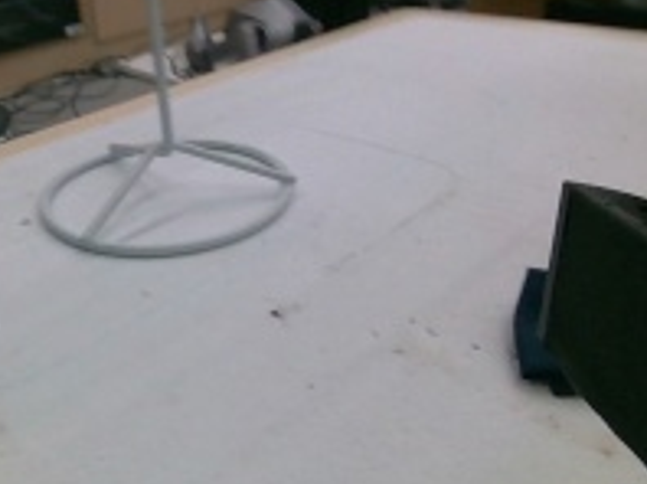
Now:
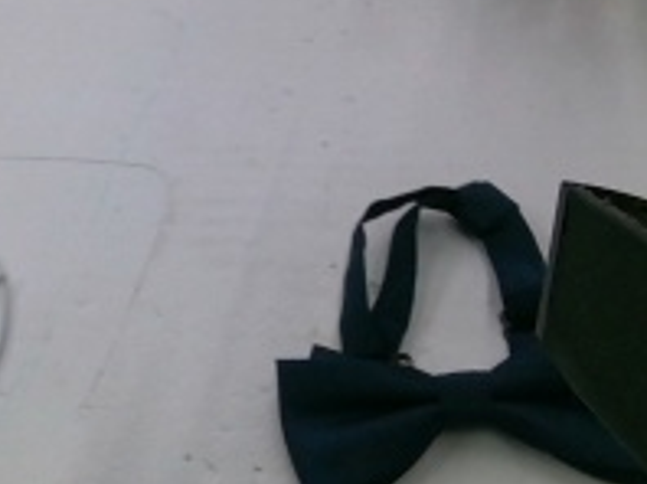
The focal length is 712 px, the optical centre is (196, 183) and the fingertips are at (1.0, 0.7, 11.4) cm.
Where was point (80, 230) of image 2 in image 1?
[365, 181]
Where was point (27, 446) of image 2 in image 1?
[273, 272]
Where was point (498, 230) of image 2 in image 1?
out of view
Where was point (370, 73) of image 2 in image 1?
out of view
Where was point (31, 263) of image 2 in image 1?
[316, 185]
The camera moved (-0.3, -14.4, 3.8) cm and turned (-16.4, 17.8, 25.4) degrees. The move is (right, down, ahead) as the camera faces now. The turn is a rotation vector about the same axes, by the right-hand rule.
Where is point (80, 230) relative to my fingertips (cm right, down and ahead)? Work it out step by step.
Match in image 1: (365, 181)
Lens distortion: small
Corrected for the turn = (365, 181) rotated by (16.4, -17.8, -25.4) degrees = (85, -48)
Shift in y = -48 - 230 = -278 px
Pixels from centre = -48 - 183 = -231 px
Depth = (focal length * move down - pixels from centre * move ahead) / shift = (712 * (-14.4) - (-231) * 3.8) / (-278) = (-10252.8 - (-877.8)) / (-278) = -9375 / (-278) = 33.7 cm
Right of the camera = (x - centre x) * depth / focal length = (80 - 196) * 33.7 / 712 = -5.5 cm
Down from the camera = (y - centre y) * depth / focal length = (230 - 183) * 33.7 / 712 = 2.2 cm
From the fingertips = (right, down, depth) - fingertips = (-5.5, 2.2, 33.7) - (1.0, 0.7, 11.4) = (-6.5, 1.5, 22.3) cm
Between the fingers? no
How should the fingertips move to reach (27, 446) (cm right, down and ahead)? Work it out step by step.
Match in image 1: (273, 272)
Lens distortion: small
Corrected for the turn = (273, 272) rotated by (16.4, -17.8, -25.4) degrees = (41, 79)
Shift in y = 79 - 446 = -367 px
Pixels from centre = 79 - 183 = -104 px
Depth = (focal length * move down - pixels from centre * move ahead) / shift = (712 * (-14.4) - (-104) * 3.8) / (-367) = (-10252.8 - (-395.2)) / (-367) = -9857.6 / (-367) = 26.9 cm
Right of the camera = (x - centre x) * depth / focal length = (27 - 196) * 26.9 / 712 = -6.4 cm
Down from the camera = (y - centre y) * depth / focal length = (446 - 183) * 26.9 / 712 = 9.9 cm
From the fingertips = (right, down, depth) - fingertips = (-6.4, 9.9, 26.9) - (1.0, 0.7, 11.4) = (-7.4, 9.2, 15.5) cm
Between the fingers? no
